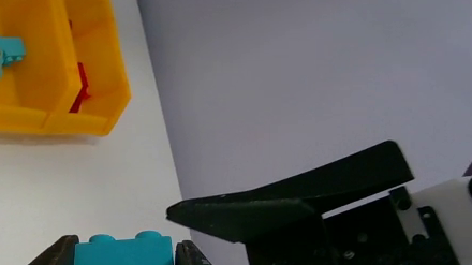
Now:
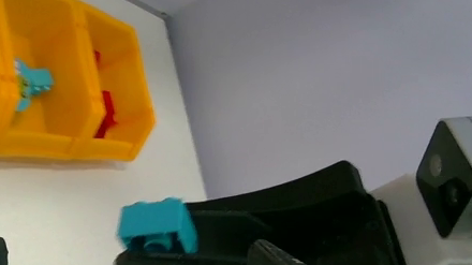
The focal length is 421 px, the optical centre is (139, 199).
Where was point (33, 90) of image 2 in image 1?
[6, 61]
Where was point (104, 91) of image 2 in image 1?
[79, 63]
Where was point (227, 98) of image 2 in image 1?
[198, 71]
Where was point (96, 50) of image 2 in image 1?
[69, 19]
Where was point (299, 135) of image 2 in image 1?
[268, 112]
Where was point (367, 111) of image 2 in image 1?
[334, 89]
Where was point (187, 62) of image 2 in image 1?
[157, 33]
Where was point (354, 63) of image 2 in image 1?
[324, 41]
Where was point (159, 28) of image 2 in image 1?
out of view
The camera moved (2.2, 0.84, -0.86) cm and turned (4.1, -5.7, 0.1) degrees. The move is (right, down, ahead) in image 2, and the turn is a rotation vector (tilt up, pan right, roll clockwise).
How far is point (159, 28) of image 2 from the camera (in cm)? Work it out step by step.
Match in image 1: out of view, so can't triangulate
Estimated depth ≈ 81.4 cm
